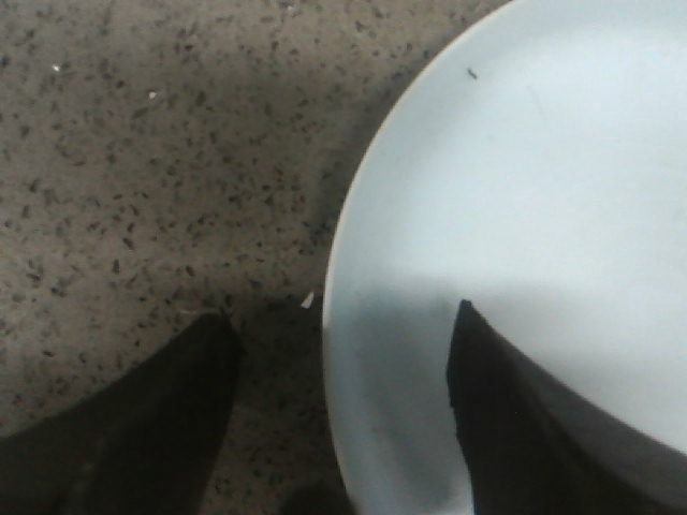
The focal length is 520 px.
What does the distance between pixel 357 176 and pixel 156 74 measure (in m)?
0.06

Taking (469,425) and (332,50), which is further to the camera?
(332,50)

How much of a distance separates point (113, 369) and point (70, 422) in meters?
0.05

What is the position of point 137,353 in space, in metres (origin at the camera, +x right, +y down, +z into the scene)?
(-0.050, 0.029, 0.128)

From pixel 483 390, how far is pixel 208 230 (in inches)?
2.97

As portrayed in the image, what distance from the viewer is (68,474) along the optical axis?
6.4cm

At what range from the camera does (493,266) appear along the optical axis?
14.1 centimetres

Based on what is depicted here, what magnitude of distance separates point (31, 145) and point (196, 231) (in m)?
0.04

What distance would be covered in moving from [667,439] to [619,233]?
0.185ft

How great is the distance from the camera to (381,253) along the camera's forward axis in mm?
132

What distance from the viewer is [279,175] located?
0.451 feet

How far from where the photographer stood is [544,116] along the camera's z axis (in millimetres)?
146

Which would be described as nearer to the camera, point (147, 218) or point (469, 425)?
point (469, 425)

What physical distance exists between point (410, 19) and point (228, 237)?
7.9cm

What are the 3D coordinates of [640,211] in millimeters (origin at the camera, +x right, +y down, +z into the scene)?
(83, -6, 149)

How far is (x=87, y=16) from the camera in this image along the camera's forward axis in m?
0.14

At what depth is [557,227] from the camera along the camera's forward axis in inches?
5.74

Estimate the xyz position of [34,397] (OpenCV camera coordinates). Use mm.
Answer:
(-72, 38, 124)

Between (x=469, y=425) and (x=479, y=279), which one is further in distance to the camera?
(x=479, y=279)

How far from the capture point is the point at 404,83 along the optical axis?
14.5 centimetres

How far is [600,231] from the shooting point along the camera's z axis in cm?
14.7
